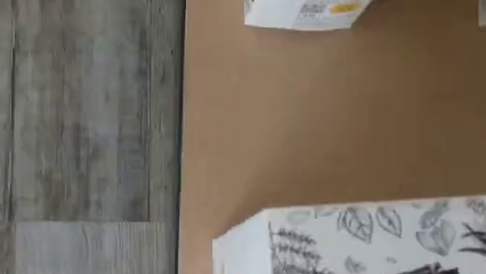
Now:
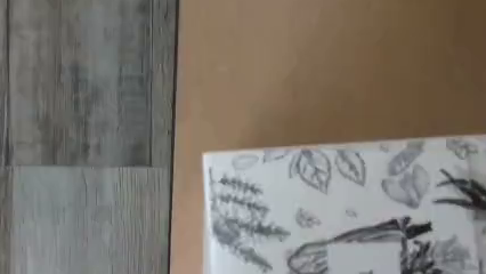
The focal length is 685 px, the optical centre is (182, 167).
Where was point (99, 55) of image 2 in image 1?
[100, 116]
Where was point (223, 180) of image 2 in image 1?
[280, 233]
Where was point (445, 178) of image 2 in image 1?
[467, 231]
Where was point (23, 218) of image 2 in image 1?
[25, 271]
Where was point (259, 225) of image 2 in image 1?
[314, 270]
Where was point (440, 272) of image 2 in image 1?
out of view
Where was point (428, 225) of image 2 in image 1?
[455, 270]
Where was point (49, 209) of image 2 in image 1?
[51, 262]
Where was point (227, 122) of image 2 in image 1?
[229, 180]
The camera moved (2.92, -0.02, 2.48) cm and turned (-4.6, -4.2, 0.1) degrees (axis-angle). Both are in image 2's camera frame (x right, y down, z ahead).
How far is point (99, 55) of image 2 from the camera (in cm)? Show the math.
Same point in image 1: (100, 116)
Lens distortion: small
Without the rotation = (100, 116) rotated by (4.6, 4.2, -0.1) degrees = (150, 61)
Shift in x = 150 − 99 = 51 px
Pixels from centre = 150 − 182 = -32 px
Depth = (focal length × move right − pixels from centre × move ahead) ÷ shift = (685 × 2.92 − (-32) × 2.48) ÷ 51 = (2000.2 − (-79.36)) ÷ 51 = 2079.56 ÷ 51 = 40.8 cm
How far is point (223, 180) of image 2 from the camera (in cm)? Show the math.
Same point in image 1: (280, 233)
Lens distortion: small
Without the rotation = (280, 233) rotated by (4.6, 4.2, -0.1) degrees = (331, 178)
Shift in x = 331 − 223 = 108 px
Pixels from centre = 331 − 182 = 149 px
Depth = (focal length × move right − pixels from centre × move ahead) ÷ shift = (685 × 2.92 − 149 × 2.48) ÷ 108 = (2000.2 − 369.52) ÷ 108 = 1630.68 ÷ 108 = 15.1 cm
